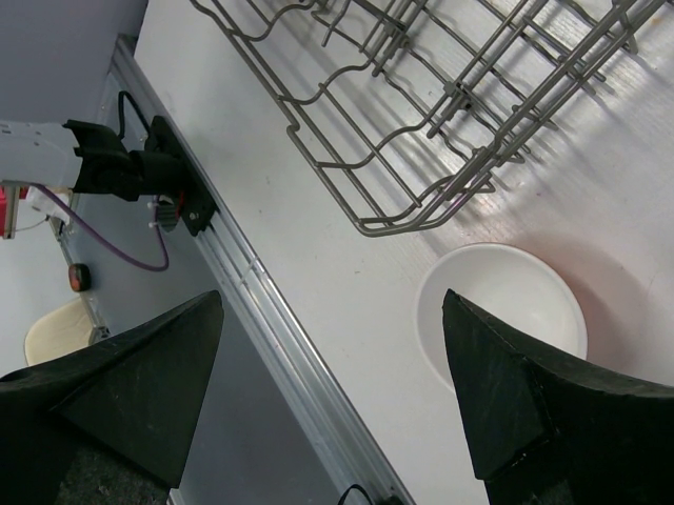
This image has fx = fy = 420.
how much left or right till im lined up with the dish rack located at (471, 100)
A) left 10 centimeters
B) right 10 centimeters
Answer: B
If the gripper moves 47 centimeters in the direction it points, is it still short of the dish rack located at (471, 100), or not?
A) Yes
B) No
Answer: B
What lateral correction lines the TCP up with the white bowl located at (503, 279)?
A) right 13 centimeters
B) left 13 centimeters
Answer: A
